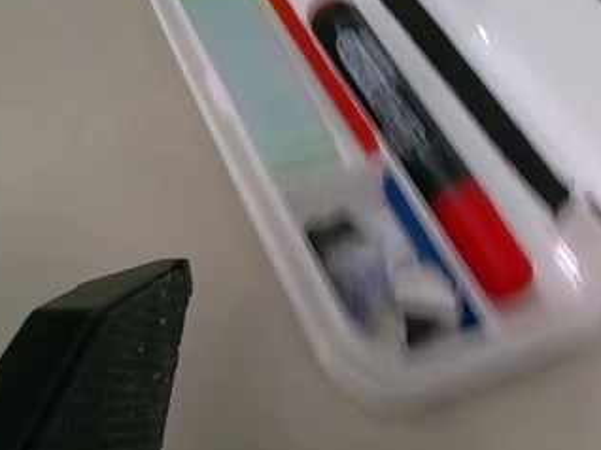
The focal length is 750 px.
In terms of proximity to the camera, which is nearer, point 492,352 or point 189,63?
point 492,352

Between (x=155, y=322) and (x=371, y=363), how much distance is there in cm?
10.6

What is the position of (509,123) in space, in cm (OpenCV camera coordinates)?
(7.2, -3.5, 25.1)

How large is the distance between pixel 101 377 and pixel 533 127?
208 millimetres

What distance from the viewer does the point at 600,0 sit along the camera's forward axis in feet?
0.806

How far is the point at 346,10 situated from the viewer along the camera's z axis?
0.276m

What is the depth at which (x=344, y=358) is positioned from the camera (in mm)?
191

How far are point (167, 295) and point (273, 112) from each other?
147 mm

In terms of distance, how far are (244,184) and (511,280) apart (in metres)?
0.085

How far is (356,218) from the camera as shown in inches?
8.70

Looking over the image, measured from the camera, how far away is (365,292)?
0.676ft

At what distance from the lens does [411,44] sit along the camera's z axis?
281 millimetres

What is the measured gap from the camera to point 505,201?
0.238m

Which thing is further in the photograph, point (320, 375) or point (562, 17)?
point (562, 17)

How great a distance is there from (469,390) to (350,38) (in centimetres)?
13.6

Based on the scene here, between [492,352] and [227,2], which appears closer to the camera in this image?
[492,352]

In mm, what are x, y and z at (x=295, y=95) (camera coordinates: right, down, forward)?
(-1, -42, 243)

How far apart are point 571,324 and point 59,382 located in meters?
0.166

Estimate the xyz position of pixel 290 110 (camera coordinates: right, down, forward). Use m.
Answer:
(-0.003, -0.036, 0.239)

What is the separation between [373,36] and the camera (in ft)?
0.881

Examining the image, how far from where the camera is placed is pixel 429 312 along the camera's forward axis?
0.665ft
